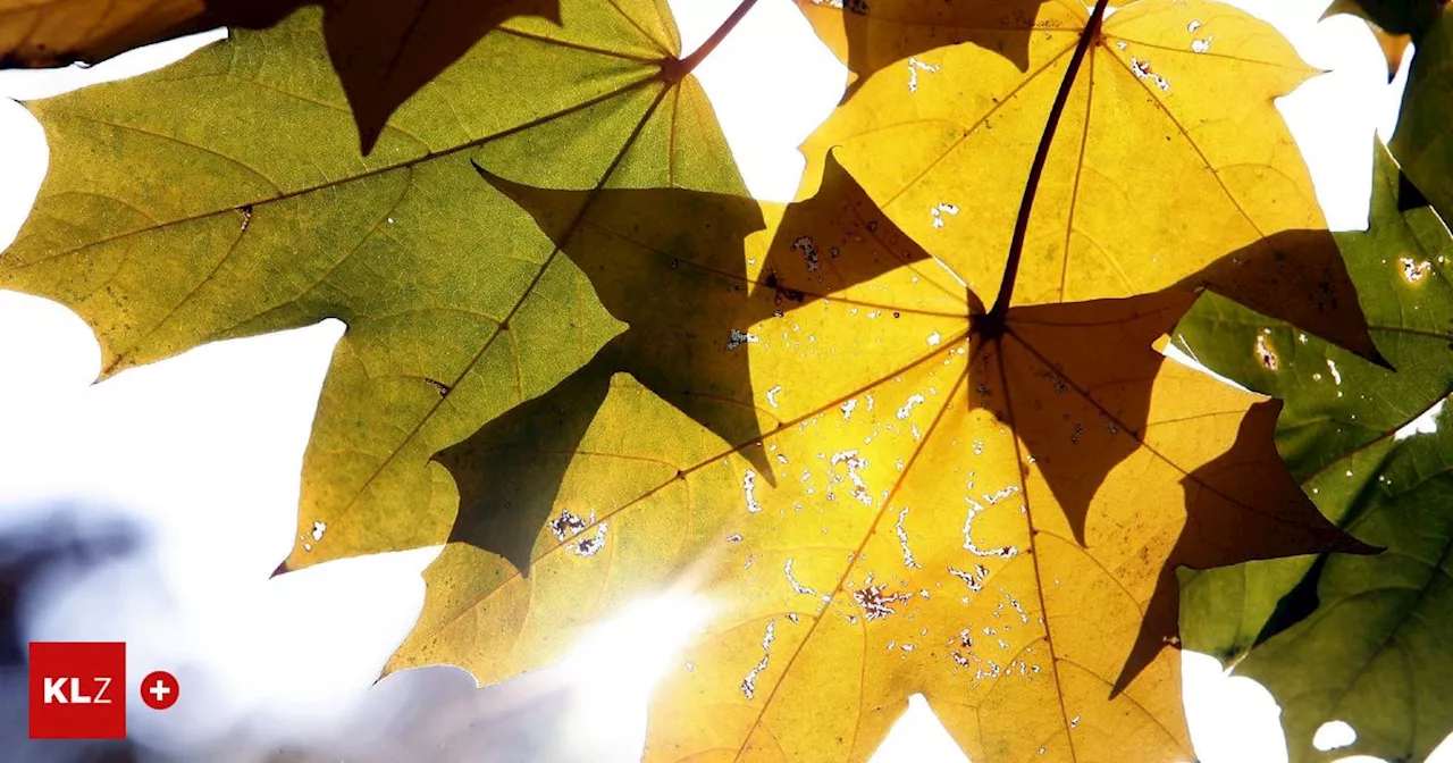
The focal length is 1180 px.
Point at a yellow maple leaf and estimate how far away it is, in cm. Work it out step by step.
Pixel: (861, 488)
Edges: (446, 452), (1362, 546)
Size in pixels = sqrt((1362 - 446)^2 + (546 - 452)^2) = 921 px
Physical size: about 14.0 cm
Depth = focal length * physical size / size in pixels = 1180 * 14.0 / 921 = 17.9 cm
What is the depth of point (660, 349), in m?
0.17
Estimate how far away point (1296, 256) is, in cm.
16.2
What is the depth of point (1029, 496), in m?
0.18
